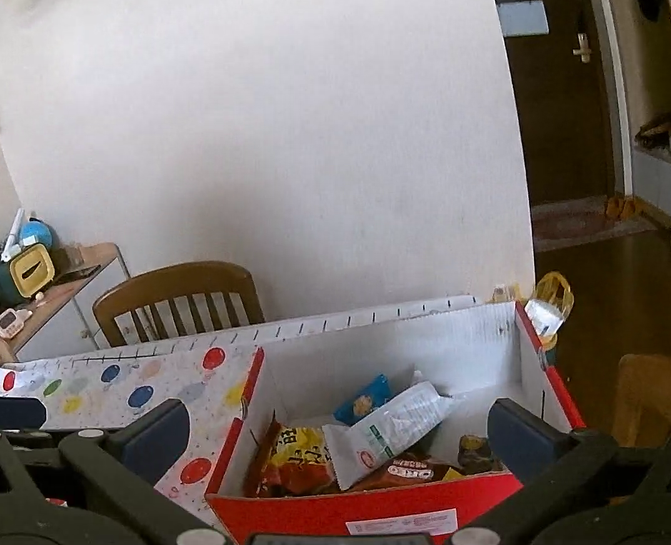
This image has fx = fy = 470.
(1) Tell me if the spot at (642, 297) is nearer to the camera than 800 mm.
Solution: no
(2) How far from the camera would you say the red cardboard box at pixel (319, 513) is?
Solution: approx. 29.2 cm
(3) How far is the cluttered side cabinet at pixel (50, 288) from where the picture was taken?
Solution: approx. 122.2 cm
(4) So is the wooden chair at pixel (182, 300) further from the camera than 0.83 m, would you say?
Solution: yes
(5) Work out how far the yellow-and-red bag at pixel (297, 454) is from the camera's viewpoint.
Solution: approx. 38.8 cm
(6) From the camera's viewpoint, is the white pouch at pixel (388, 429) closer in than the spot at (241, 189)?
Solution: yes
